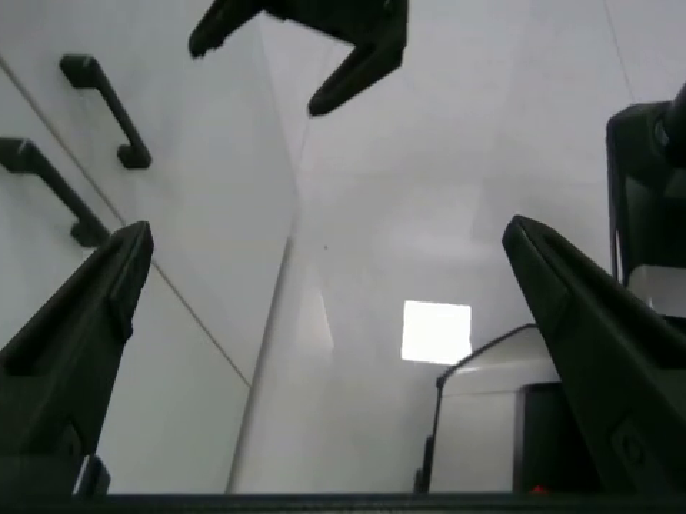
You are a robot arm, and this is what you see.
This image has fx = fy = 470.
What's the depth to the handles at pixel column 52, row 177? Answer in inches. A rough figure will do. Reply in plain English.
The estimated depth of the handles at pixel column 52, row 177 from the camera is 11 in.
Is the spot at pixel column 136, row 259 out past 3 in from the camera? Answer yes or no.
Yes.
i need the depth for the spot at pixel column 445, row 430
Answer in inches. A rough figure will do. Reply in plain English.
Along the camera's viewing axis, the spot at pixel column 445, row 430 is 22 in out.
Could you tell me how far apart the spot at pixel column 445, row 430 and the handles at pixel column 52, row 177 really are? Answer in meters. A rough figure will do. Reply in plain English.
The distance separating the spot at pixel column 445, row 430 and the handles at pixel column 52, row 177 is roughly 0.50 m.
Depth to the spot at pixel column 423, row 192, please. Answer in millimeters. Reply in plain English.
Along the camera's viewing axis, the spot at pixel column 423, row 192 is 1075 mm out.
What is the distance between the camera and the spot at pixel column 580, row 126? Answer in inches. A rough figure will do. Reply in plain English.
From where the picture was taken, the spot at pixel column 580, row 126 is about 45 in away.
